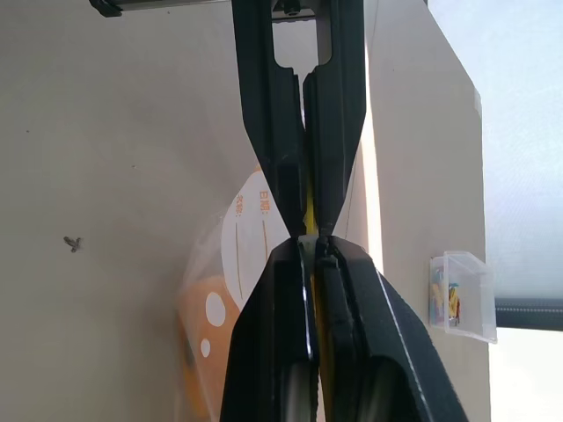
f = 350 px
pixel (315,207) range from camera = 96 millimeters
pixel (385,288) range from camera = 70 millimeters
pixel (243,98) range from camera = 93 millimeters
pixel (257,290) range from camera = 74 millimeters
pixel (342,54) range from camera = 91 millimeters
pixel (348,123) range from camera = 93 millimeters
